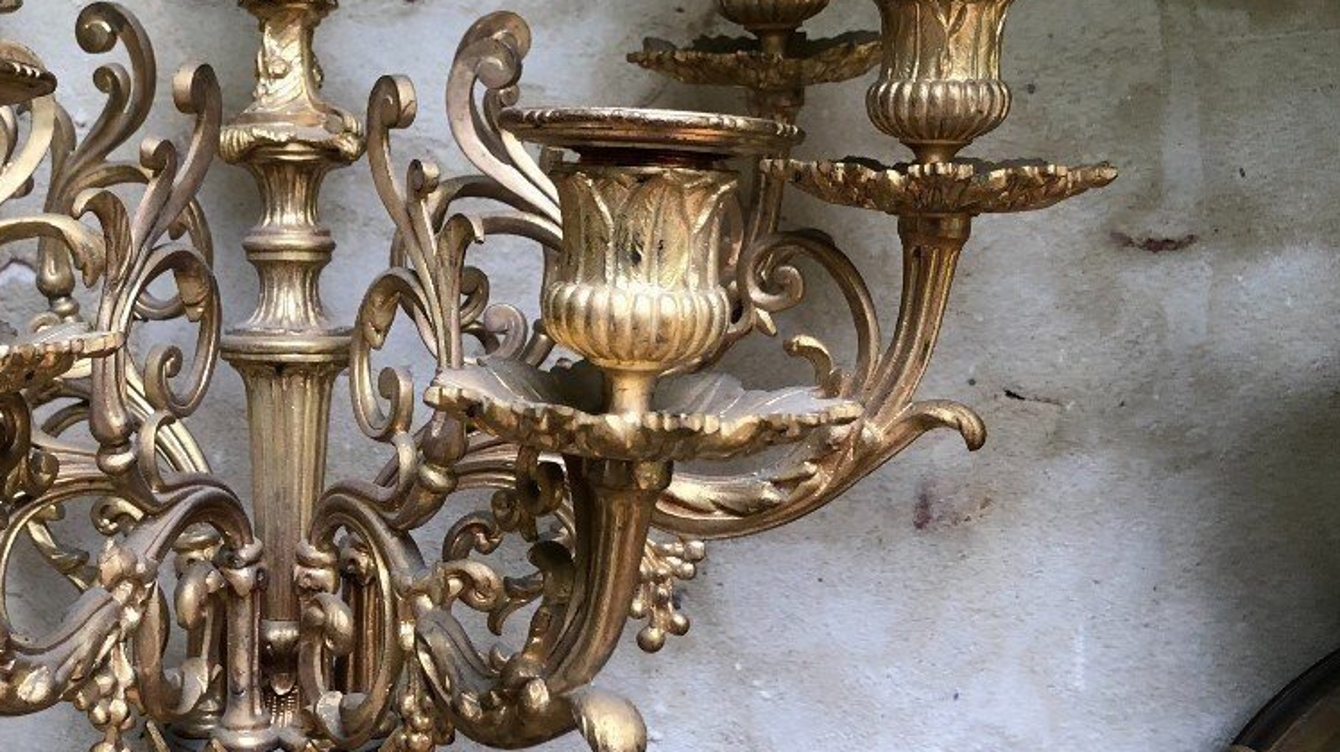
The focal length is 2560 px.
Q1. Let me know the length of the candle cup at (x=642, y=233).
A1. 0.061 metres

